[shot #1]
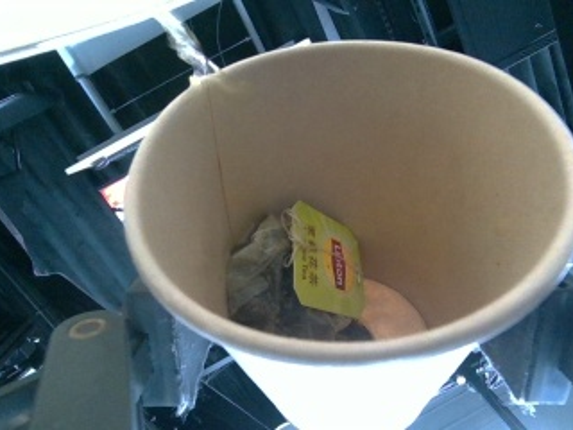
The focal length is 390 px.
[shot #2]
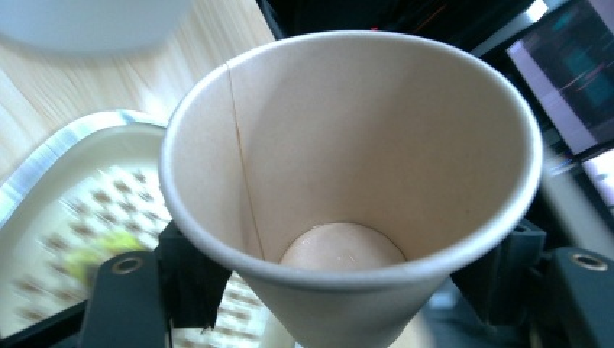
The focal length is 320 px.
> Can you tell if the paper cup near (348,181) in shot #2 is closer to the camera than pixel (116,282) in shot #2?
No.
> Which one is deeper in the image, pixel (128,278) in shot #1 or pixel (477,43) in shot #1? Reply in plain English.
When pixel (477,43) in shot #1 and pixel (128,278) in shot #1 are compared by camera distance, the farther is pixel (128,278) in shot #1.
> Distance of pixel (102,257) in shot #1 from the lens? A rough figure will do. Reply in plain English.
The z-distance from the camera to pixel (102,257) in shot #1 is 2.4 m.
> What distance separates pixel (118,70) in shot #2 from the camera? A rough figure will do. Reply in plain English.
Measured from the camera, pixel (118,70) in shot #2 is 0.3 m away.
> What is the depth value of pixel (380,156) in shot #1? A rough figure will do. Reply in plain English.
The range from the camera to pixel (380,156) in shot #1 is 0.1 m.
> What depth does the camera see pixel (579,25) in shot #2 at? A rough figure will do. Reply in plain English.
In camera coordinates, pixel (579,25) in shot #2 has a depth of 1.5 m.
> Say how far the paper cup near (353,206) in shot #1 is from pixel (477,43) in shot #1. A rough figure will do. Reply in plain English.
The straight-line distance between the paper cup near (353,206) in shot #1 and pixel (477,43) in shot #1 is 1.8 m.
